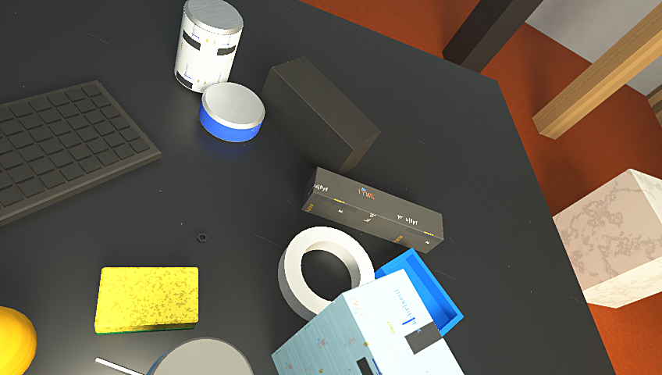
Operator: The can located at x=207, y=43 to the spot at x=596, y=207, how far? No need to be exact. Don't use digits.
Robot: one hundred sixty-three centimetres
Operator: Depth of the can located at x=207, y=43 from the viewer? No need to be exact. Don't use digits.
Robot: fifty-one centimetres
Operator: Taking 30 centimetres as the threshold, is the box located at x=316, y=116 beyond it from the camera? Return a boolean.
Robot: true
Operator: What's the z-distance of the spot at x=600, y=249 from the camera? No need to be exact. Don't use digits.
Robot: one hundred fifty-four centimetres
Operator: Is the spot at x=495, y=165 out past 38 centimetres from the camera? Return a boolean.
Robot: true
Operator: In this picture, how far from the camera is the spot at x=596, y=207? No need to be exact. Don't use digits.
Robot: one hundred fifty-nine centimetres
